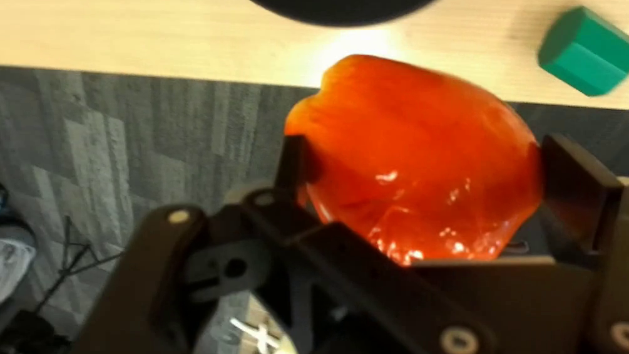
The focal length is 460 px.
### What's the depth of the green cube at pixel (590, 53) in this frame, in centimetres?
25.6 centimetres

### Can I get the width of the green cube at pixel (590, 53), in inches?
2.1 inches

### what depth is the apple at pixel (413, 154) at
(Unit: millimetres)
136 millimetres

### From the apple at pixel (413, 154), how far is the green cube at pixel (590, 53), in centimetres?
17.4 centimetres

